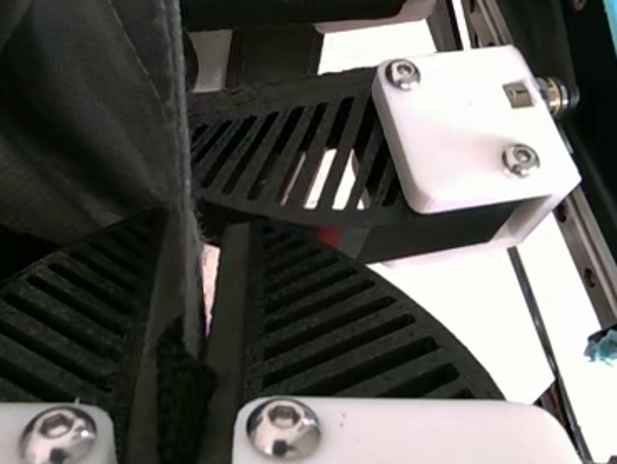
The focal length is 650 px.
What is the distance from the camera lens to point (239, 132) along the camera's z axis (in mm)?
135

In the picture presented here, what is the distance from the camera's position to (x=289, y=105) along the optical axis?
13.8cm

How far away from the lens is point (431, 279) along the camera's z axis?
1.697 feet

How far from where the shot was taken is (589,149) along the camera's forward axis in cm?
14.7

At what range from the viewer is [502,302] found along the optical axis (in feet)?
1.90

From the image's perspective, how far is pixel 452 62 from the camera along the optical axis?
13.8 centimetres

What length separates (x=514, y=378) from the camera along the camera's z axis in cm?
57.4

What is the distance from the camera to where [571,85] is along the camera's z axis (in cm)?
14.5
